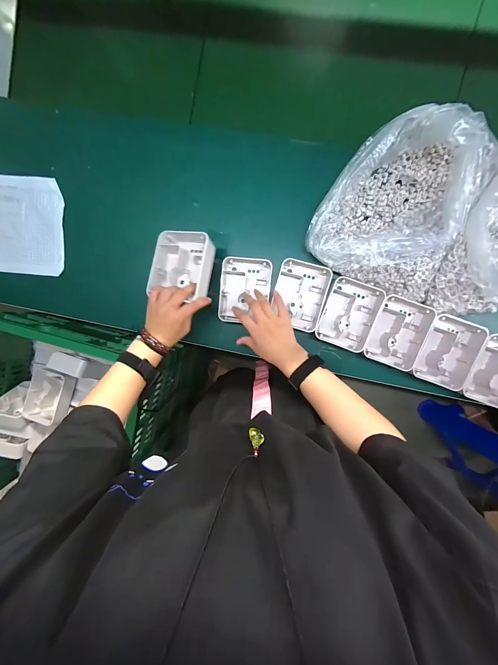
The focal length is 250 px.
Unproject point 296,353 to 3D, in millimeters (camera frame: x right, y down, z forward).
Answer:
(78, 34, 420)

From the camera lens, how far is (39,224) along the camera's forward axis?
0.533 m

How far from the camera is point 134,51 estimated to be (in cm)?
64.2

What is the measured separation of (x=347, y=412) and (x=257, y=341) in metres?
0.178

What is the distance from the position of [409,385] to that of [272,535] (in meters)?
0.481

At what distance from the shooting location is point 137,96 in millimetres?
707

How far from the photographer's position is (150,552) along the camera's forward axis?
6.73 inches

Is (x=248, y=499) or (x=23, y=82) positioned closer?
(x=248, y=499)

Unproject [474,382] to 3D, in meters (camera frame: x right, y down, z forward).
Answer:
(0.447, 0.099, 0.513)

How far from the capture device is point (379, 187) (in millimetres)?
483

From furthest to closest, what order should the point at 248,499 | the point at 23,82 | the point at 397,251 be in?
the point at 23,82 > the point at 397,251 > the point at 248,499

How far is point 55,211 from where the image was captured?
20.78 inches

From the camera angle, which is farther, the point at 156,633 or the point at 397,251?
the point at 397,251

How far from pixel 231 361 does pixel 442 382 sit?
0.860 metres

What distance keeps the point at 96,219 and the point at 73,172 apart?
9.7cm

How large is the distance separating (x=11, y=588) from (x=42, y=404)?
611 mm

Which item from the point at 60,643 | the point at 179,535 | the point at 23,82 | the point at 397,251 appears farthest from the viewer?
the point at 23,82

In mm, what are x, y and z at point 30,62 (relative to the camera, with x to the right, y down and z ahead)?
(-498, -615, 560)

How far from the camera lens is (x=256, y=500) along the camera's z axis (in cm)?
21.1

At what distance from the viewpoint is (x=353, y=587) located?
0.525ft

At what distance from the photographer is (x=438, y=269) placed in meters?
0.464

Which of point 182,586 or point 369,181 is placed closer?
point 182,586

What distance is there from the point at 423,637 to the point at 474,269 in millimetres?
499
